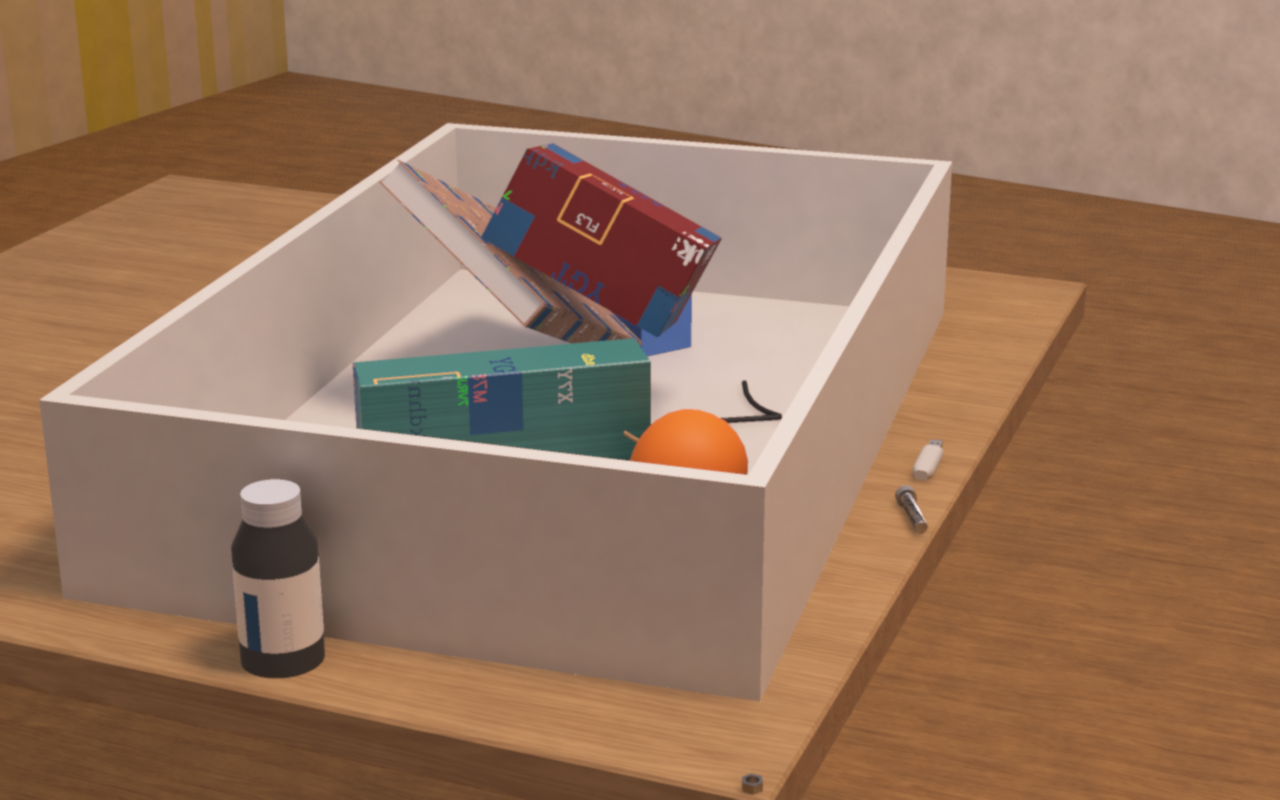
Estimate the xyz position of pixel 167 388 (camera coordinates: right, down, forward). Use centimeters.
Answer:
(-27.9, -0.7, 124.0)

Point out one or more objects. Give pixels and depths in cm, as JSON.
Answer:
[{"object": "nut", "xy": [752, 784], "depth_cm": 98.7}, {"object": "box", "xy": [601, 237], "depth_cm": 131.6}]

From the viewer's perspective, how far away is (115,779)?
2232mm

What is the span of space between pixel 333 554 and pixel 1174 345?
100.09 inches

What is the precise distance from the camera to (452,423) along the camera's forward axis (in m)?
1.233

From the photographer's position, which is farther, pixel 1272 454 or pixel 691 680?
pixel 1272 454

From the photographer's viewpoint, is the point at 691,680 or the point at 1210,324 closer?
the point at 691,680

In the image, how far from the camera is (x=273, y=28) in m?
5.127

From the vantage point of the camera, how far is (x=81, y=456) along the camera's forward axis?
1.133 meters

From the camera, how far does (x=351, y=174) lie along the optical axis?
4358 millimetres

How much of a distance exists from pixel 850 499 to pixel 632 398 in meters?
0.147

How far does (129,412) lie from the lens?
3.652 feet

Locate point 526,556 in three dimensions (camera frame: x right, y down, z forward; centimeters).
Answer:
(-5.8, 8.0, 107.5)

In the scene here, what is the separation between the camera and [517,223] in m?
1.324

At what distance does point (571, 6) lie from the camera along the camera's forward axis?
15.453 ft

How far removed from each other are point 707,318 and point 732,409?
179mm

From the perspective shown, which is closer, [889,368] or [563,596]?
[563,596]

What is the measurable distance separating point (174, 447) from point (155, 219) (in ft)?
2.483
